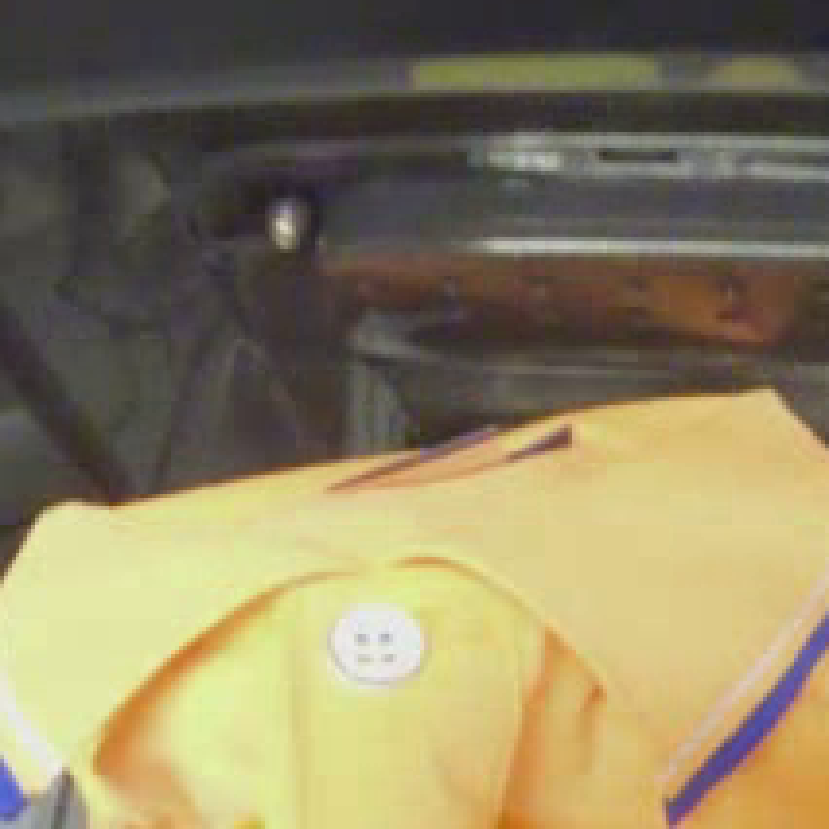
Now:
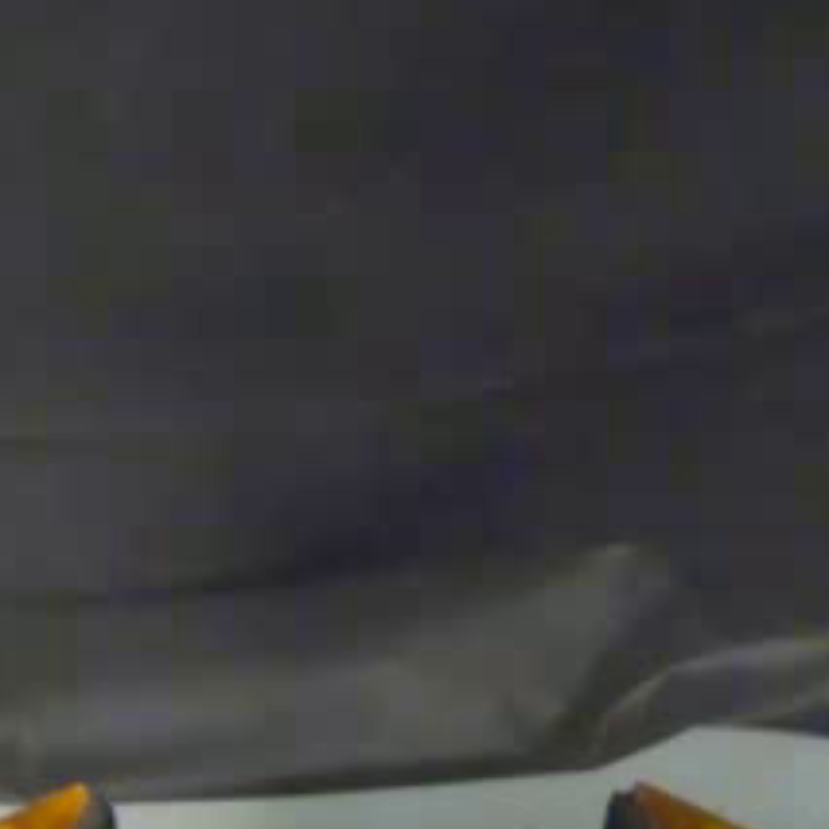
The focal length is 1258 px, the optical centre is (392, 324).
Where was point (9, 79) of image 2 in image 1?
out of view
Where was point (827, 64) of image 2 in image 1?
out of view
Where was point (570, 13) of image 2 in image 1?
out of view
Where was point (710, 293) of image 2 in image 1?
out of view
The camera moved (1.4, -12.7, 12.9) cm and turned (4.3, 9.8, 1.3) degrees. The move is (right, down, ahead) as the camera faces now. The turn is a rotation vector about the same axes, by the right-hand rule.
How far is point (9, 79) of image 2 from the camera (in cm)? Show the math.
In image 1: out of view, so can't triangulate
Depth by eye ≈ 37.7 cm
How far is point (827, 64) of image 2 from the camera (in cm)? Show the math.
In image 1: out of view, so can't triangulate
Depth by eye ≈ 40.1 cm
